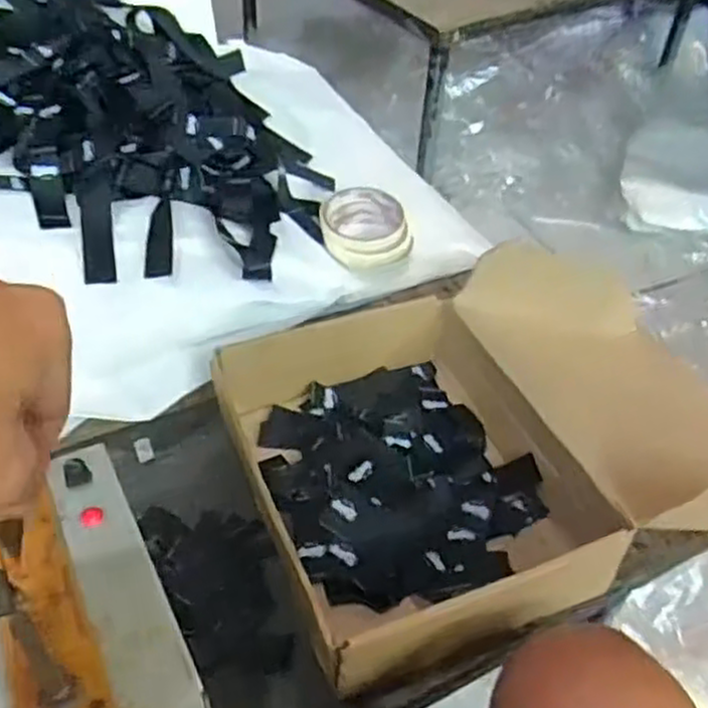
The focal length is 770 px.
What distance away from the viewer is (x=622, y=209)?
4.946 feet

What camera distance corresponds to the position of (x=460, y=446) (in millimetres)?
622

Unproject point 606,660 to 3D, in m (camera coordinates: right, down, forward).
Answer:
(0.138, 0.167, 0.419)

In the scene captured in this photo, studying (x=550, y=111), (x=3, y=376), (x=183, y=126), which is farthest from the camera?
(x=550, y=111)

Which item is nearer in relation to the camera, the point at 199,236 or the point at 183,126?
the point at 199,236

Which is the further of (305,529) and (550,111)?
(550,111)

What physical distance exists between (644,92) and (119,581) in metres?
1.485

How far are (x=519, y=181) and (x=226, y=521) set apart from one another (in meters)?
1.130

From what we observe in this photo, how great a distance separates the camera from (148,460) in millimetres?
616

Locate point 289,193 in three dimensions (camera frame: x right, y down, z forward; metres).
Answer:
(-0.066, -0.163, 0.779)

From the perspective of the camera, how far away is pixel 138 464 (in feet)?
2.005

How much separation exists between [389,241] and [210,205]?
184 mm

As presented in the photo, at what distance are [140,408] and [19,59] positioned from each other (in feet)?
1.192

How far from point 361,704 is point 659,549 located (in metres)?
0.249

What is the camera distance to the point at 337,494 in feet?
1.860

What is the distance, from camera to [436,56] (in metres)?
1.305

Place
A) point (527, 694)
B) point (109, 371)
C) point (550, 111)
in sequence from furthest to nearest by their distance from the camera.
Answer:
point (550, 111), point (109, 371), point (527, 694)

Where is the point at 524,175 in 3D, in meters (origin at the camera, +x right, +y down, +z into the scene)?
(0.338, -0.354, 1.518)

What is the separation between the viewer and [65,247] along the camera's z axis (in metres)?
0.625

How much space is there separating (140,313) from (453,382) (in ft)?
0.894

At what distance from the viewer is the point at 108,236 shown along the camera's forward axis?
0.636 meters

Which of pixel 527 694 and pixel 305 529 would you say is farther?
pixel 305 529

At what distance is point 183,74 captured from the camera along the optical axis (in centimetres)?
82.0
